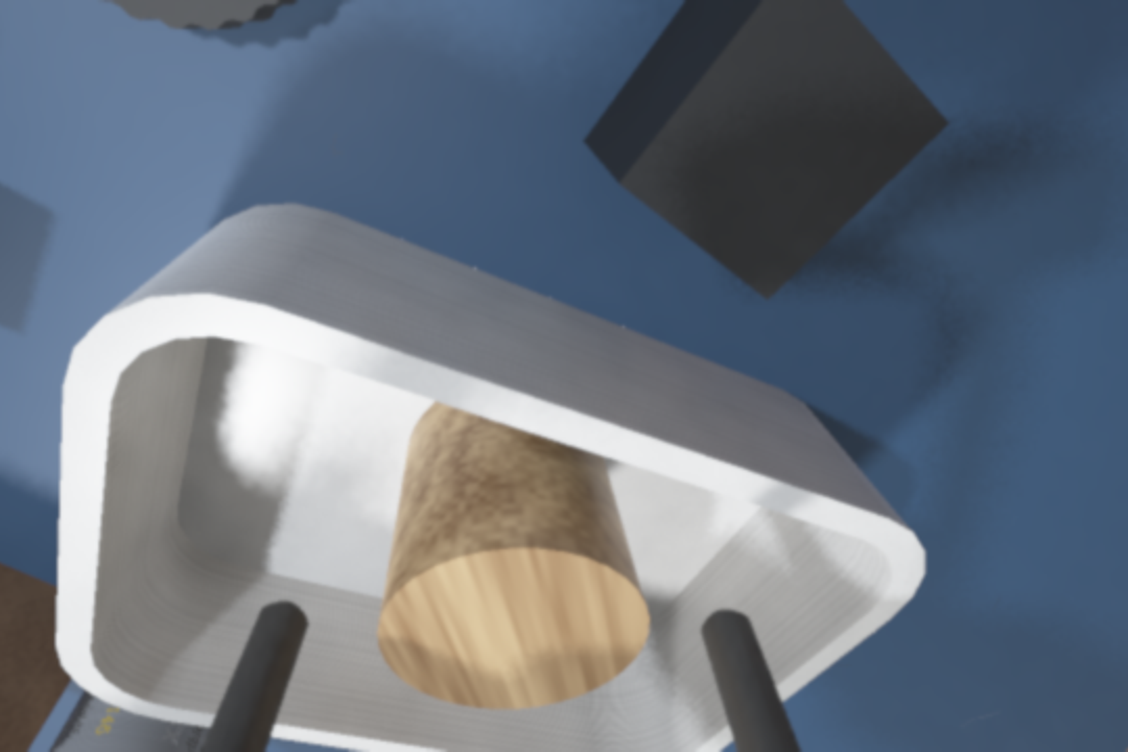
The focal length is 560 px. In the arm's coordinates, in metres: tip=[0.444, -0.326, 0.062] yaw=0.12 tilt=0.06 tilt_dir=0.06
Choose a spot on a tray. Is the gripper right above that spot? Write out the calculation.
Tray: pixel (314, 475)
Where the gripper would land: (504, 607)
Offset right in the picture ≈ -0.055 m
Offset up in the picture ≈ -0.016 m, ignoring height (the point only appears above the landing spot because of the viewpoint)
Picture right, in the arm's axes = (cos(yaw), sin(yaw)) = (cos(0.12), sin(0.12)) = (0.993, 0.120)
Picture up, in the arm's axes = (-sin(yaw), cos(yaw)) = (-0.120, 0.993)
Move = offset right * picture right + offset up * picture up = -0.055 * (0.993, 0.120) + (-0.016) * (-0.120, 0.993) = (-0.053, -0.022) m
Goal = tip + move = (0.444, -0.326) + (-0.053, -0.022) = (0.391, -0.348) m
Length of the move = sqrt((-0.053)^2 + (-0.022)^2) = 0.057 m
Lined up (within 0.02 m)? 0.057 >= 0.02, so no
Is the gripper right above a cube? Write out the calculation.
Cube: pixel (763, 130)
Where the gripper would land: (504, 607)
Offset right in the picture ≈ 0.041 m
Offset up in the picture ≈ 0.087 m
Picture right, in the arm's axes = (cos(yaw), sin(yaw)) = (cos(0.12), sin(0.12)) = (0.993, 0.120)
Picture up, in the arm's axes = (-sin(yaw), cos(yaw)) = (-0.120, 0.993)
Move = offset right * picture right + offset up * picture up = 0.041 * (0.993, 0.120) + 0.087 * (-0.120, 0.993) = (0.030, 0.091) m
Goal = tip + move = (0.444, -0.326) + (0.030, 0.091) = (0.474, -0.235) m
Length of the move = sqrt(0.030^2 + 0.091^2) = 0.096 m
Lined up (within 0.02 m)? 0.096 >= 0.02, so no
